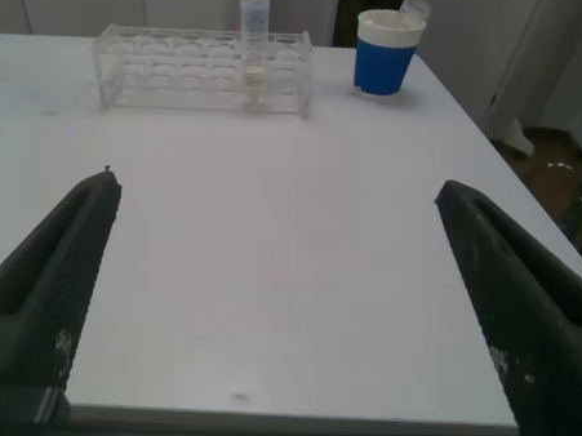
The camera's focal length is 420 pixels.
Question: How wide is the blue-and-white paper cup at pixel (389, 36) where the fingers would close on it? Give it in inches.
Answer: That'd be about 2.6 inches.

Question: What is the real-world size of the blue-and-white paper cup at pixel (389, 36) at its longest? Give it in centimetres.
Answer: 9.8 centimetres end to end.

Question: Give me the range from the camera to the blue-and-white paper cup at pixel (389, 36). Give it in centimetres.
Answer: I'd say 46.8 centimetres.

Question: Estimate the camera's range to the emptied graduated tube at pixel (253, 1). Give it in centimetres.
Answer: Estimated at 42.5 centimetres.

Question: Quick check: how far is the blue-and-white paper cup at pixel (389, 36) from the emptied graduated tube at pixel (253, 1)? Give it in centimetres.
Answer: 16.0 centimetres or so.

